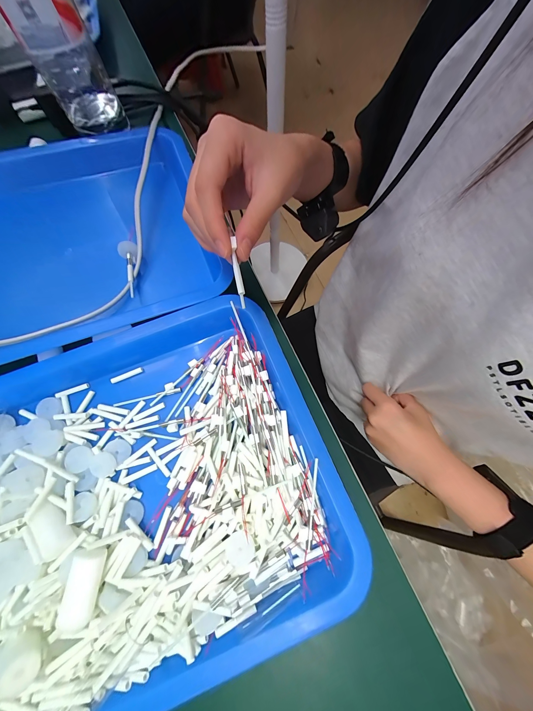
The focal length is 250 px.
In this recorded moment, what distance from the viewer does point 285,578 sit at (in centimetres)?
19.6

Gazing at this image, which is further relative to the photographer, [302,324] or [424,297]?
[302,324]

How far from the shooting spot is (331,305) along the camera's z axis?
42.6 cm

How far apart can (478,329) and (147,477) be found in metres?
0.30

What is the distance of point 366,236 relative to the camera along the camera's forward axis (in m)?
0.32

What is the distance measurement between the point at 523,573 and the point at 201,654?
11.73 inches

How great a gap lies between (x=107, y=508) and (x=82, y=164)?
1.261ft

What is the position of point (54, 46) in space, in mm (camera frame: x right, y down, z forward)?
(-197, -287, 236)

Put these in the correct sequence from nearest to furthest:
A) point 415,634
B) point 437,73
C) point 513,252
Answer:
point 513,252
point 437,73
point 415,634

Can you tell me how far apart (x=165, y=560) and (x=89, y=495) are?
81 millimetres

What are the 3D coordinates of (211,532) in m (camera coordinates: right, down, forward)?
(-0.044, 0.140, 0.202)

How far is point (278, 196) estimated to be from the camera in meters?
0.19

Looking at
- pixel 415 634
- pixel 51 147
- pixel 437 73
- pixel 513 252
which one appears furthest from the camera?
pixel 415 634

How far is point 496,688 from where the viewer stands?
0.49m

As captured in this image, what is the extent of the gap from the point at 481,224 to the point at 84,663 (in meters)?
0.40

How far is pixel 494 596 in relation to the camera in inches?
22.38

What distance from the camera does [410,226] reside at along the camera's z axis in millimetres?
229

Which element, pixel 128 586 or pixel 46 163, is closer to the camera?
pixel 128 586

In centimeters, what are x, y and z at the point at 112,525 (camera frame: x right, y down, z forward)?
(-12.2, 13.5, 20.1)

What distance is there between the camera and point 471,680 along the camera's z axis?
513 mm

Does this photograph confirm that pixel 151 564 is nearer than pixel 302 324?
Yes

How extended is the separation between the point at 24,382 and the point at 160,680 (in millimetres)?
249

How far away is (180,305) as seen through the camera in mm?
242
